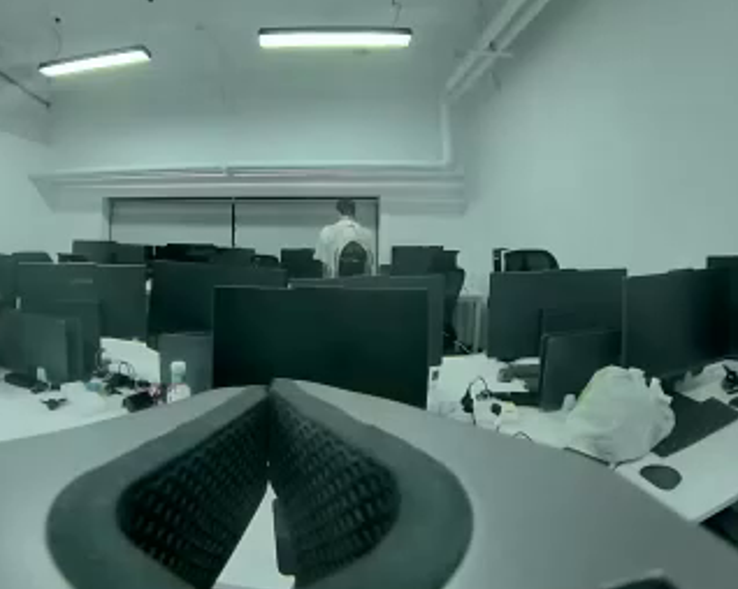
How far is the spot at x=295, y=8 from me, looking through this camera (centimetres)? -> 240
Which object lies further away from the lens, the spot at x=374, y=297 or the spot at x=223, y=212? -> spot at x=223, y=212
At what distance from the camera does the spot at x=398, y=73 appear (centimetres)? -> 353
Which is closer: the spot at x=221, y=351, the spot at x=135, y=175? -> spot at x=221, y=351
